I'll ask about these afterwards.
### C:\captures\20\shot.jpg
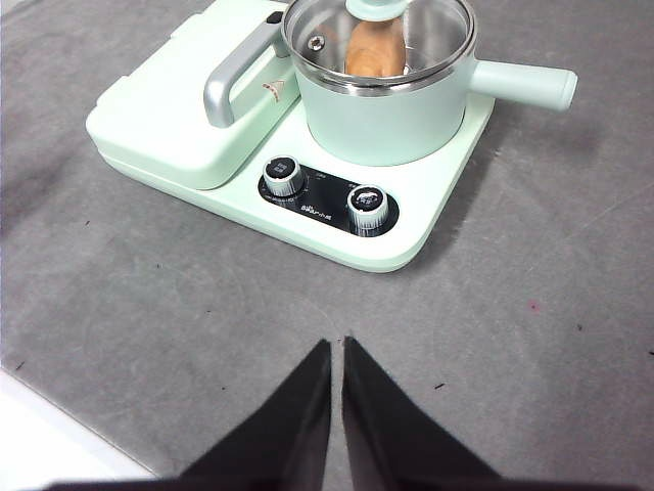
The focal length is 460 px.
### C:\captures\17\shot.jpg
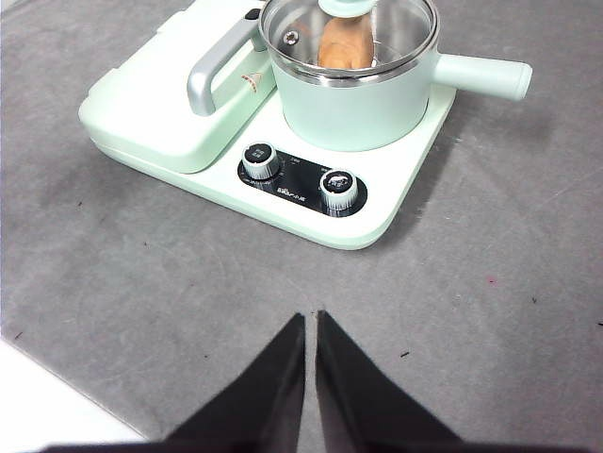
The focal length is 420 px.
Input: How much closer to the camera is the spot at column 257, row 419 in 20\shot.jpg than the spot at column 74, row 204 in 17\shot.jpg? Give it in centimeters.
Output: 41.7cm.
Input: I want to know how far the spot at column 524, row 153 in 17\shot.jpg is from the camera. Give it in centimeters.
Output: 46.1cm.
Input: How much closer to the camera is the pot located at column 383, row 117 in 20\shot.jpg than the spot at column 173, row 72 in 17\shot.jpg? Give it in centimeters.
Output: 9.8cm.
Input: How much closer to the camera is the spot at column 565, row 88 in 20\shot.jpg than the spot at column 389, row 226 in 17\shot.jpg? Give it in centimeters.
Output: 7.5cm.
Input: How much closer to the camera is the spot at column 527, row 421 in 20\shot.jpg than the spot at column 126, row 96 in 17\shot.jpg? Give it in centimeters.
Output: 11.9cm.
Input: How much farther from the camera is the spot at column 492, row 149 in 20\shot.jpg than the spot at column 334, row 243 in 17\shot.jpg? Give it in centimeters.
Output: 10.5cm.
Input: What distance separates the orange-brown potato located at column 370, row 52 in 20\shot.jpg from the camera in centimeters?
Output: 37.7cm.
